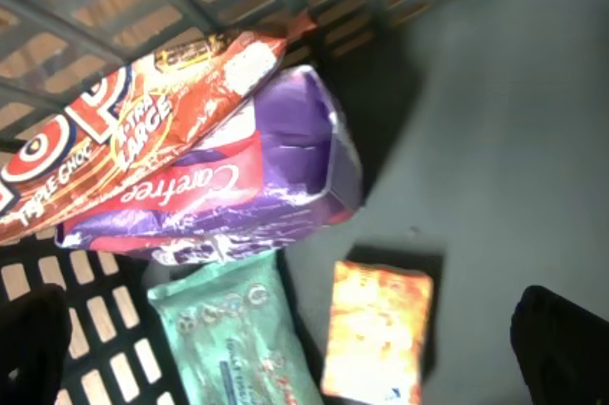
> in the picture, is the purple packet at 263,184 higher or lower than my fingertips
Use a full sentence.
The purple packet at 263,184 is higher in the picture.
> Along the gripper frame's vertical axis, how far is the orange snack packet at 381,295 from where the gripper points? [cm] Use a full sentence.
For the arm to point straight at the orange snack packet at 381,295, its up/down shift in the tool frame is 11.6 centimetres down.
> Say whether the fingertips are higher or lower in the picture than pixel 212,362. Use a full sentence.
In the picture, the fingertips appear higher than pixel 212,362.
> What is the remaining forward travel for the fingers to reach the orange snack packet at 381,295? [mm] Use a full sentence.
Only counting the approach direction, the orange snack packet at 381,295 is forward of the fingertip plane by 127 millimetres.
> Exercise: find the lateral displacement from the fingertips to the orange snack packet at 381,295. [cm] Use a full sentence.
Measured sideways from the fingers, the position of the orange snack packet at 381,295 is 5.3 centimetres to the right.
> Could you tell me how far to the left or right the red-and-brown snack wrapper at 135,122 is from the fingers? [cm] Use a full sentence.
To line the gripper up with the red-and-brown snack wrapper at 135,122, it needs to move 6.1 centimetres to the left.
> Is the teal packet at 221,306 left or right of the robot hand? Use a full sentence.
From the hand's current position, the teal packet at 221,306 is to the left.
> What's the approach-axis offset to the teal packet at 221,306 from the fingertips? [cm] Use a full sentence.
In the pointing direction, the distance still to close between the jaws and the teal packet at 221,306 is 14.2 centimetres.
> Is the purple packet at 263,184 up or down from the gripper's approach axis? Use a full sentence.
In the gripper's own frame, pointing straight at the purple packet at 263,184 requires the gripper to move down.
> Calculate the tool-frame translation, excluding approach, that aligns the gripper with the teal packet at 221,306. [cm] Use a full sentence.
Aligning the claw with the teal packet at 221,306 in the gripper's own frame takes 4.0 centimetres to the left and 14.0 centimetres down.
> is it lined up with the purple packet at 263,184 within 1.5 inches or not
Yes
